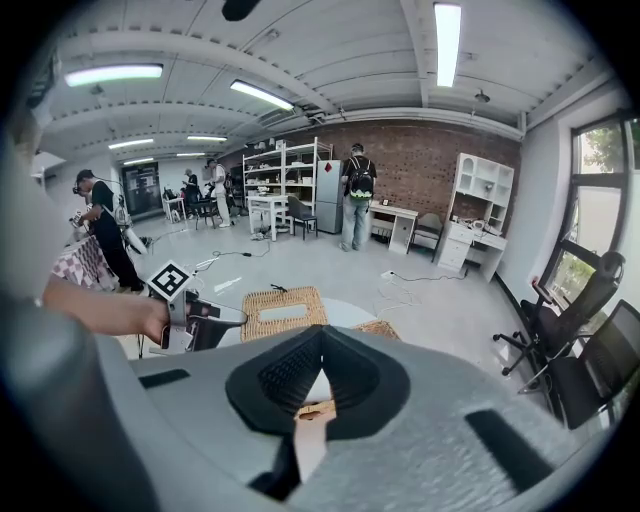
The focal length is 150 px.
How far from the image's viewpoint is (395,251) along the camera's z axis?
2645 millimetres

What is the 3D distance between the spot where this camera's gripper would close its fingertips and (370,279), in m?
1.840

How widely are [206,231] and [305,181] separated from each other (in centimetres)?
277.8

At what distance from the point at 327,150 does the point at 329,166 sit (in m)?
0.821

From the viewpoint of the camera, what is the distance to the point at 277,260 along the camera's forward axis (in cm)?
215.9

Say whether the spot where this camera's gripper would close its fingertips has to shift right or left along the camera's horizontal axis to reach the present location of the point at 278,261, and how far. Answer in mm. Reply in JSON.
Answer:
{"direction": "left", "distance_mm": 584}

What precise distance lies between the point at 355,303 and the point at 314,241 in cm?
172.3

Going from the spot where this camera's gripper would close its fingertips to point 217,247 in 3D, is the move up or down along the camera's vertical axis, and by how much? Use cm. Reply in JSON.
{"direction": "up", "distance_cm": 18.0}

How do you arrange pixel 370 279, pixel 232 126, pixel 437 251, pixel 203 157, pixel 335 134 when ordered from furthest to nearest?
pixel 203 157
pixel 232 126
pixel 335 134
pixel 437 251
pixel 370 279

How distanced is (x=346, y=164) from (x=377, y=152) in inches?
52.53

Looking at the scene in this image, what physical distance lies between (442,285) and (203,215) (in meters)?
5.407

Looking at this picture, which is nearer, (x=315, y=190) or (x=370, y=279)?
(x=370, y=279)

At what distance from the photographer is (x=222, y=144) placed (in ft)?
16.015

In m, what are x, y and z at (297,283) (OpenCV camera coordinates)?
(-0.250, 0.331, 1.684)

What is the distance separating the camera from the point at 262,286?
1595mm

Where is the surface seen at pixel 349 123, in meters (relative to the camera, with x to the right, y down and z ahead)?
(0.680, -2.977, 2.768)

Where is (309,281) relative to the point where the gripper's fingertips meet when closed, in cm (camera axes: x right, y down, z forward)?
(-11.0, 26.3, 162.9)

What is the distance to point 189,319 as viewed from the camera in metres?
0.188

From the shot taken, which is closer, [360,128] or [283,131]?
[360,128]

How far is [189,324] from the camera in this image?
188mm

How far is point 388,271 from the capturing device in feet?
6.454

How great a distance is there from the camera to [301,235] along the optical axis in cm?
319.2

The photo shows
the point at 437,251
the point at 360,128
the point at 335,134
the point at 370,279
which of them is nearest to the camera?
the point at 370,279

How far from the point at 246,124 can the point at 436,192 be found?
498.2 centimetres

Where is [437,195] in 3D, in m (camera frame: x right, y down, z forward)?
(2.233, -1.117, 2.331)

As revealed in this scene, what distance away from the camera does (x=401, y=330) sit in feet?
3.692

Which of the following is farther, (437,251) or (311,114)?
(311,114)
